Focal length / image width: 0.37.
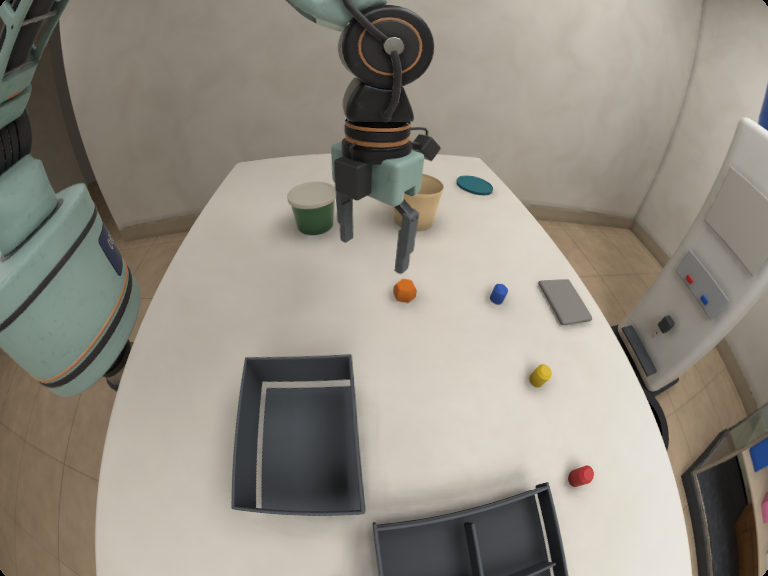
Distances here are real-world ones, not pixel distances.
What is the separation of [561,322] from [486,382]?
183 millimetres

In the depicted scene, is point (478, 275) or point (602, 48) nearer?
point (478, 275)

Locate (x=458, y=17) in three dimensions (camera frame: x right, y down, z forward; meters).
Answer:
(0.406, -1.475, 1.032)

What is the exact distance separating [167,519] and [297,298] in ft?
1.205

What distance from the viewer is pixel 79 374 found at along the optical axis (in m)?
0.275

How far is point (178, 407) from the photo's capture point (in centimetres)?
28.5

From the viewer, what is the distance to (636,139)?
5.057ft

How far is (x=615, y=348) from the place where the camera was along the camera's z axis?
1.239 ft

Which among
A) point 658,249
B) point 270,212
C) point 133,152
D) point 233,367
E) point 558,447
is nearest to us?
point 558,447

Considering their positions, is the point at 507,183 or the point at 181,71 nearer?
the point at 181,71

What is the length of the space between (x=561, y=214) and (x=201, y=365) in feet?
8.460

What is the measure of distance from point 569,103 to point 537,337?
197.6 cm

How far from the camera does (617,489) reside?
8.69 inches

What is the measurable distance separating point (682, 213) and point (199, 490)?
3.381m

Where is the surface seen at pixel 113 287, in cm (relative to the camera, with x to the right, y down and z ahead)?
(-48.3, -0.1, 35.1)

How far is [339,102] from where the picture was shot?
1.380 meters

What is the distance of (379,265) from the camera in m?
0.485

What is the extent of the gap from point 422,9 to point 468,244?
1.464 meters

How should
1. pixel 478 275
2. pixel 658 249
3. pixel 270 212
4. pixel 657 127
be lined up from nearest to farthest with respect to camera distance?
pixel 478 275 < pixel 270 212 < pixel 657 127 < pixel 658 249

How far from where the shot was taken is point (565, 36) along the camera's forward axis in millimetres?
1040

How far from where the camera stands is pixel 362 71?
0.176 metres

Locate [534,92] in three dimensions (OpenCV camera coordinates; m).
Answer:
(0.965, -1.254, 1.363)

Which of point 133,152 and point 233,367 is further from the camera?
point 133,152
